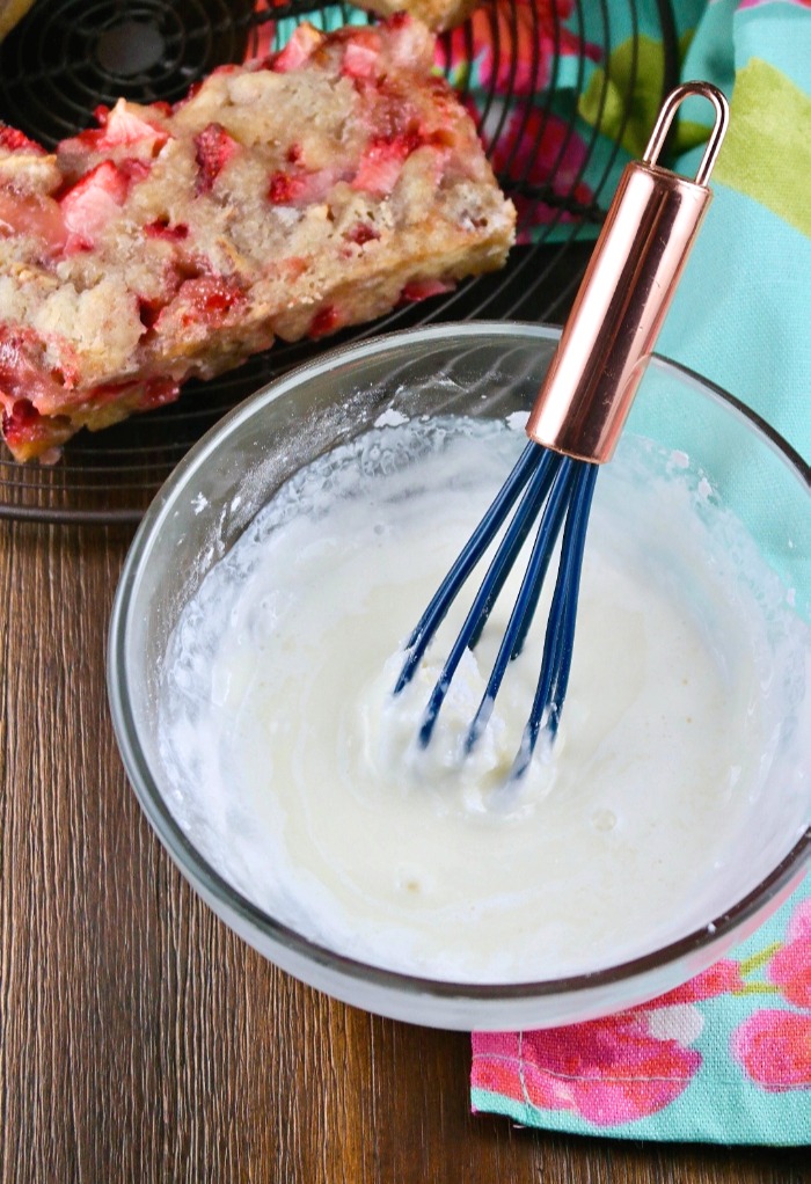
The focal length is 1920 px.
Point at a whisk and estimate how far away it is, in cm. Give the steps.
Pixel: (575, 432)
Endpoints: (466, 750), (702, 82)
Apparent span = √((702 - 466)² + (750 - 82)²) = 708 px
True span ≈ 15.5 cm
Distance = focal length × true span / apparent span = 1920 × 15.5 / 708 = 42.0 cm
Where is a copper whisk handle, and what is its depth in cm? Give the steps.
Pixel: (627, 294)
Endpoints: (562, 451), (704, 82)
Apparent span = √((704 - 562)² + (451 - 82)²) = 395 px
True span ≈ 8.5 cm
Distance = focal length × true span / apparent span = 1920 × 8.5 / 395 = 41.3 cm
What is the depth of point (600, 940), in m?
0.476
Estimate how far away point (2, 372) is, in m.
0.556
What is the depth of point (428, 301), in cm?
60.9
